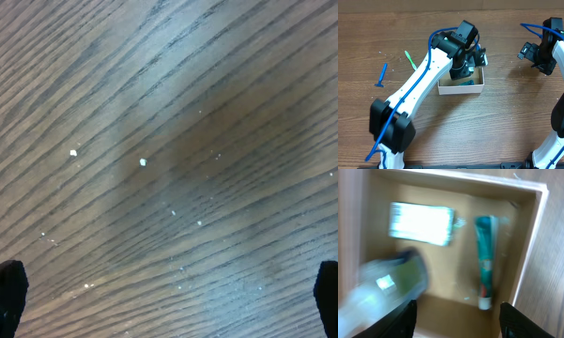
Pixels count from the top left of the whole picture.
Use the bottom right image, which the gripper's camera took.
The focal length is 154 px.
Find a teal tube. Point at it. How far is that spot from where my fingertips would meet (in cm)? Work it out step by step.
Where the fingertips would meet: pixel (455, 308), depth ≈ 9.5 cm
Teal tube: pixel (485, 258), depth ≈ 23.2 cm
Ahead = object depth - fingertip depth = 23.2 - 9.5 = 13.7 cm
Right of the fingertips ≈ 4.4 cm
Down from the fingertips ≈ -2.7 cm
Distance = √(ahead² + right² + down²) = √(13.7² + 4.4² + (-2.7)²) = 14.6 cm
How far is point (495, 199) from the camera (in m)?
0.223
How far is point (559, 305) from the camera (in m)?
0.242
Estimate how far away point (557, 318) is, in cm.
24.8
